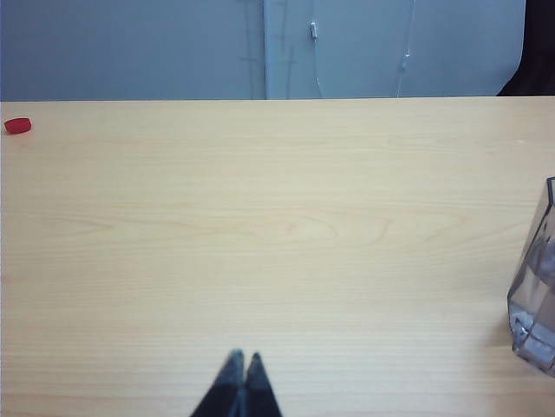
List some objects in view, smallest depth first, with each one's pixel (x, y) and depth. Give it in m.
clear glass cup: [531, 297], 0.223 m
red bottle cap: [16, 125], 0.567 m

